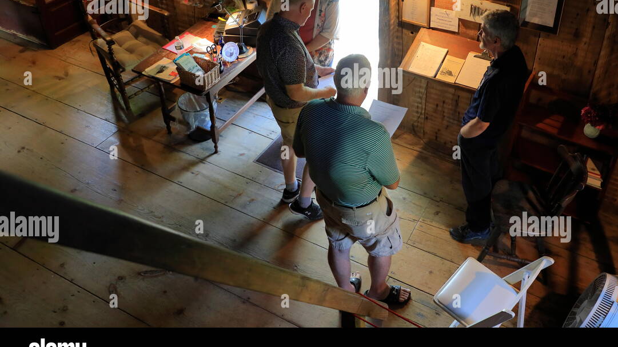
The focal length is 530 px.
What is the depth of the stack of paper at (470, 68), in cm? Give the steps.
Edge pixels: (481, 55), (465, 86)
Physical span ≈ 29.2 cm
Apparent span = √((481 - 465)² + (86 - 55)²) = 35 px
Depth = focal length · physical span / apparent span = 530 · 29.2 / 35 = 442.2 cm
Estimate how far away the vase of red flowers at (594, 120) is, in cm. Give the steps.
Edge pixels: (592, 105), (592, 138)
Physical span ≈ 24.9 cm
Apparent span = 138 - 105 = 33 px
Depth = focal length · physical span / apparent span = 530 · 24.9 / 33 = 399.9 cm
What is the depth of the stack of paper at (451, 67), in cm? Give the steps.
Edge pixels: (456, 57), (444, 81)
Physical span ≈ 22.6 cm
Apparent span = √((456 - 444)² + (81 - 57)²) = 27 px
Depth = focal length · physical span / apparent span = 530 · 22.6 / 27 = 443.6 cm
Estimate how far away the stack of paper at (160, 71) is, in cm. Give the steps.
Edge pixels: (146, 68), (178, 78)
Physical span ≈ 30.4 cm
Apparent span = √((178 - 146)² + (78 - 68)²) = 34 px
Depth = focal length · physical span / apparent span = 530 · 30.4 / 34 = 473.9 cm
